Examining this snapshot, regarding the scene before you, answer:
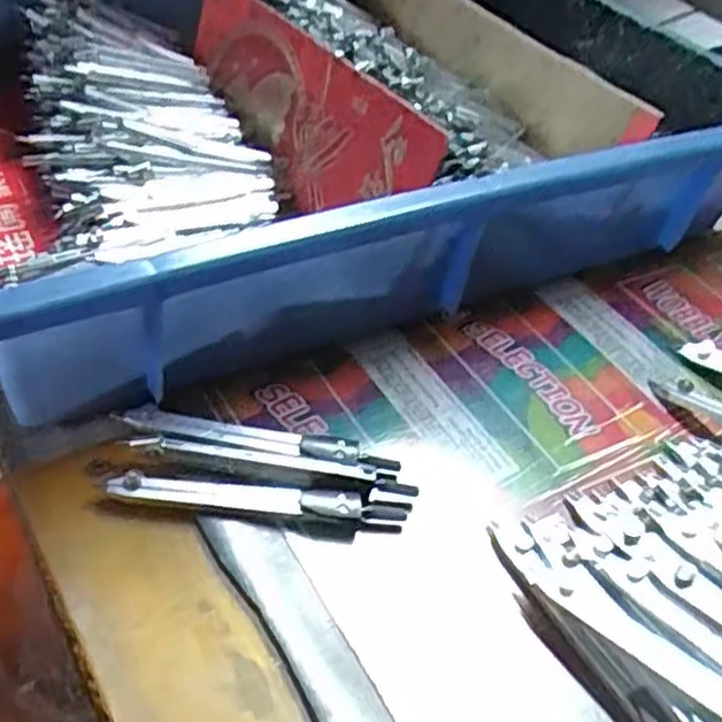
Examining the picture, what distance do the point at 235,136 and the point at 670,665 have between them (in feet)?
1.096

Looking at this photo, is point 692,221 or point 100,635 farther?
point 692,221

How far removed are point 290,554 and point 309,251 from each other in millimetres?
115

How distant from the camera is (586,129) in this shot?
0.416 metres

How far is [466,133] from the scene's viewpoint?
0.372 m

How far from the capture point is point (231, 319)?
12.36 inches

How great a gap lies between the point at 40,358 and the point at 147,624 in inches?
3.98

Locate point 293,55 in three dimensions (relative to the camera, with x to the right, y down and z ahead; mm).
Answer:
(-37, -162, 431)

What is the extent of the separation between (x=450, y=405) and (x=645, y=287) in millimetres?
149

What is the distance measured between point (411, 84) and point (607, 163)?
0.101 m

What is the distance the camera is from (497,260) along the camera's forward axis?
38.9cm

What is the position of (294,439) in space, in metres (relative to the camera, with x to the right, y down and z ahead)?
(-0.027, 0.032, 0.317)

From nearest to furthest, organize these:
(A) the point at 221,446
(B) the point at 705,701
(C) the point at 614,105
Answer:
1. (B) the point at 705,701
2. (A) the point at 221,446
3. (C) the point at 614,105

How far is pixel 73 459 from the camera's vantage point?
30.3cm

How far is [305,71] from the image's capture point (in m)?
0.425

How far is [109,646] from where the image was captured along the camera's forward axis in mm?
247

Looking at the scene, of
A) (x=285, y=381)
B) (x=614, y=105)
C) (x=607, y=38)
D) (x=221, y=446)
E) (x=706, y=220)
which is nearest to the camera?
(x=221, y=446)

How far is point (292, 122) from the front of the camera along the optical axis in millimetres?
430

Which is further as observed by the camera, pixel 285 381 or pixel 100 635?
pixel 285 381

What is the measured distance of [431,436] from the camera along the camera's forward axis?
33.9cm

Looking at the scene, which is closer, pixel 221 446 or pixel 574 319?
pixel 221 446

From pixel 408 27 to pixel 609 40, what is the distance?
0.123 m

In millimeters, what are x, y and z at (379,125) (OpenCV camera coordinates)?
(8, -109, 380)
